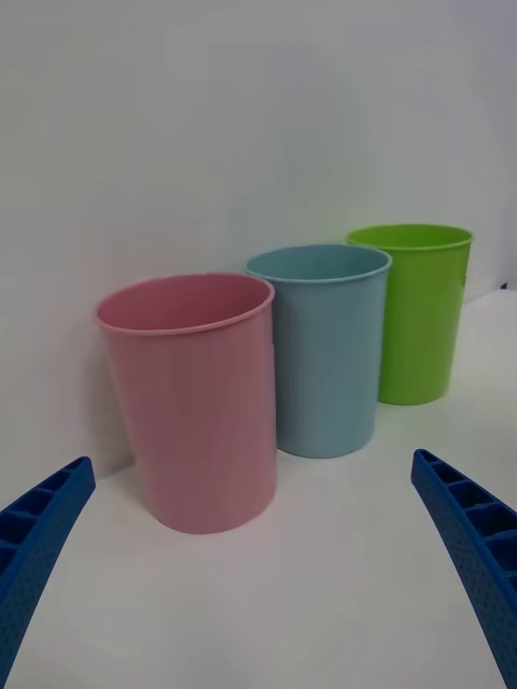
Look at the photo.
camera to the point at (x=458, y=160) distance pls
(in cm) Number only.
72.8
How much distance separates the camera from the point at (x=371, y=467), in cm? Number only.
48.6
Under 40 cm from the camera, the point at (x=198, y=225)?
No.
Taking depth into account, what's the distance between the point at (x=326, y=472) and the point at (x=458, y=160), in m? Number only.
0.590
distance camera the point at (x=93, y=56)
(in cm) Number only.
37.2
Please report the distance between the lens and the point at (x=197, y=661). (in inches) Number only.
12.3
